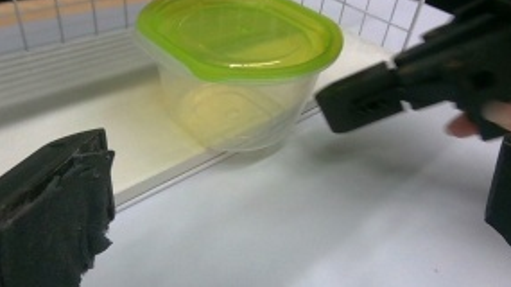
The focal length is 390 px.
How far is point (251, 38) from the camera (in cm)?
22.6
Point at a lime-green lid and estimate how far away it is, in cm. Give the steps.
Pixel: (241, 34)
Opposite edges: (144, 34), (341, 34)
Apparent size = 341 - 144 = 197 px
Actual size ~ 10.5 cm
Depth = focal length * actual size / apparent size = 390 * 10.5 / 197 = 20.8 cm
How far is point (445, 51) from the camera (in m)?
0.183
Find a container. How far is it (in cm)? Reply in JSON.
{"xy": [217, 81], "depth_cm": 17.9}
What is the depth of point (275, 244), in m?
0.193
